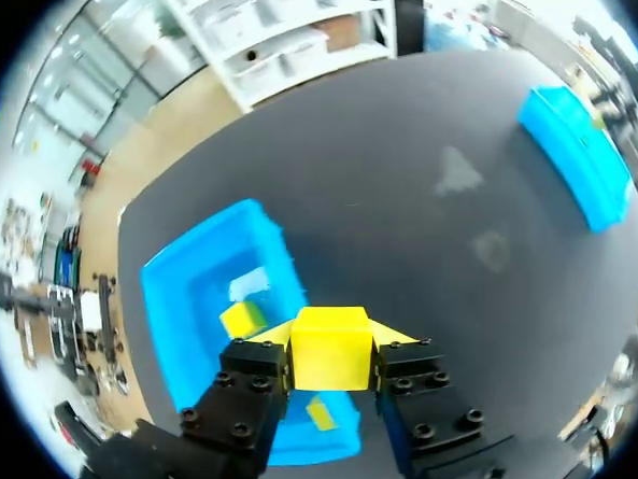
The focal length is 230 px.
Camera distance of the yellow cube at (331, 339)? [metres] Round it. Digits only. 0.09
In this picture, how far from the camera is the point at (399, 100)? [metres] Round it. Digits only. 0.27
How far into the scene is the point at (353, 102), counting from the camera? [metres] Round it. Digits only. 0.28
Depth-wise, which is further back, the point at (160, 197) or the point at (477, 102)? point at (160, 197)
